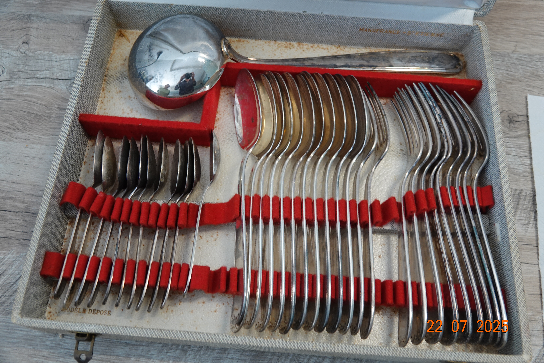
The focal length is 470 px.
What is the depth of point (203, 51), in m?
0.39
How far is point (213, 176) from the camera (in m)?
0.37
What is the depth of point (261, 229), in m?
0.36
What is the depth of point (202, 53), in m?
0.39
